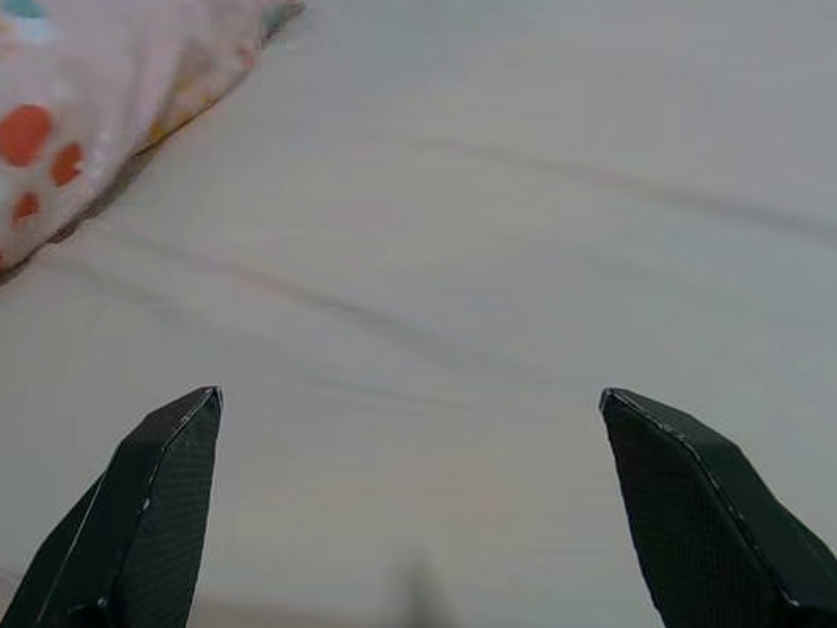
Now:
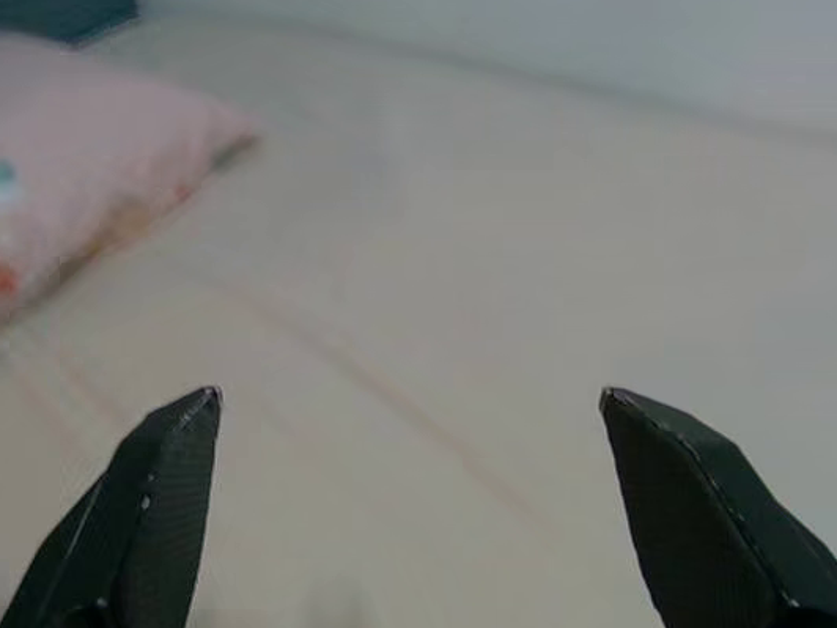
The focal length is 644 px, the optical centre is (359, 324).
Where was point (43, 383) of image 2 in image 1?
[178, 275]
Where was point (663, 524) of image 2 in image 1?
on the gripper
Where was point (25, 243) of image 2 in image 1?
[87, 97]
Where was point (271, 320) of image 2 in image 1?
[460, 140]
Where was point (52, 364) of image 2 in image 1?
[178, 252]
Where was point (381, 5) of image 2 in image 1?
out of view
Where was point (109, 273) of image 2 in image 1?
[197, 147]
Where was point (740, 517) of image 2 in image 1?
on the gripper
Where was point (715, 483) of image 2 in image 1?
on the gripper
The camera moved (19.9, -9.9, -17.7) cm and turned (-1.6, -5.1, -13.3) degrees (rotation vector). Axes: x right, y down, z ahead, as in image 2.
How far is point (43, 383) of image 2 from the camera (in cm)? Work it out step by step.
Same point in image 1: (178, 275)
Lens distortion: small
Without the rotation = (178, 275) rotated by (1.6, 5.1, 13.3) degrees = (255, 225)
Disparity in x = 255 − 43 = 212 px
Pixels from centre = 255 − 359 = -104 px
Depth = (focal length × move right − pixels from centre × move ahead) ÷ disparity = (644 × 19.9 − (-104) × (-17.7)) ÷ 212 = (12815.6 − 1840.8) ÷ 212 = 10974.8 ÷ 212 = 51.8 cm
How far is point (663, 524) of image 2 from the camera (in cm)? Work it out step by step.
Same point in image 1: it moves with the camera, so can't triangulate
Depth by eye ≈ 8.9 cm
